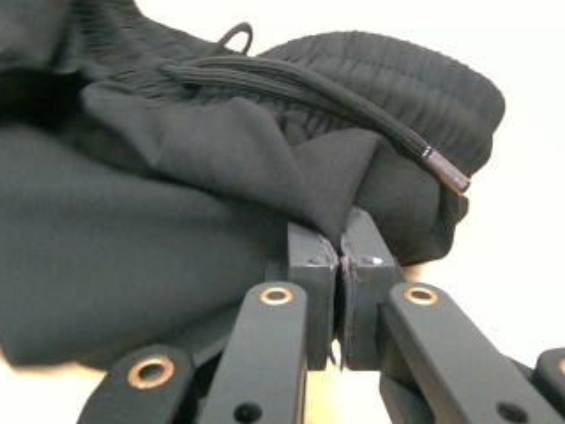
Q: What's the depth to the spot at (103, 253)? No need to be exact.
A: 144 mm or so.
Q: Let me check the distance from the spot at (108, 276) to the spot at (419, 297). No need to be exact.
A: Around 113 mm.
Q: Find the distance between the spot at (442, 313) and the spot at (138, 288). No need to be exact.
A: Somewhere around 110 mm.
